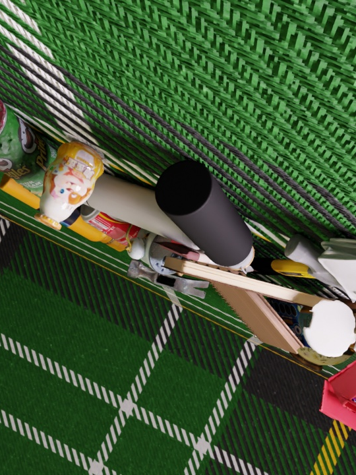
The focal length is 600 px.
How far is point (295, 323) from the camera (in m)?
1.042
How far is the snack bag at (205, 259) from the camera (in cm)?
80.7
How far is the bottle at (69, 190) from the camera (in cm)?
75.7
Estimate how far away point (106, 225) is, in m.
0.930
